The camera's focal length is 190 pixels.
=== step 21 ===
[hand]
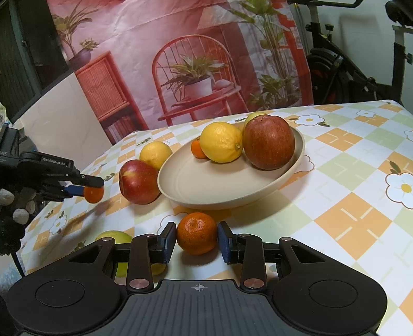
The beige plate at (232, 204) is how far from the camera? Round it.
7 in

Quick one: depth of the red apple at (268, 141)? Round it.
8 in

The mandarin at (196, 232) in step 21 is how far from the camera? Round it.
5 in

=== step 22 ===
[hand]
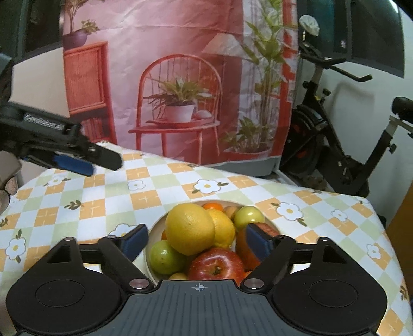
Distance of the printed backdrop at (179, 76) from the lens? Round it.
32 in

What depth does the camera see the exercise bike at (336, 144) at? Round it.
34 in

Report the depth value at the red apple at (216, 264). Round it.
7 in

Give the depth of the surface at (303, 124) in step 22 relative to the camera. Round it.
45 in

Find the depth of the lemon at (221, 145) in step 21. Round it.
9 in

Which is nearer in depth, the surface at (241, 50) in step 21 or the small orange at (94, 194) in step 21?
The small orange at (94, 194) in step 21

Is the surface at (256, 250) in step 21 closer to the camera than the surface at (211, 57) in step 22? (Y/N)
Y

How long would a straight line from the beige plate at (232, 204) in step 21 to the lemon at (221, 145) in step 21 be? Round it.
3 in

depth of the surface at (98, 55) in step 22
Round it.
25 in

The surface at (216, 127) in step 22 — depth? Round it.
40 in

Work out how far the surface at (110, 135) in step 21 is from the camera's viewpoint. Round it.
35 in

